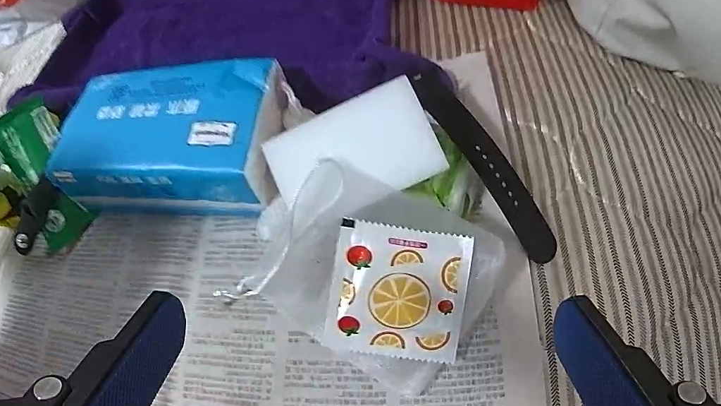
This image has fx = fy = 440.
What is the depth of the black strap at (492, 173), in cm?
25.8
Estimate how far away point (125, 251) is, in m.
0.253
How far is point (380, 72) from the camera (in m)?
0.274
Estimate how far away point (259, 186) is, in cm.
22.8
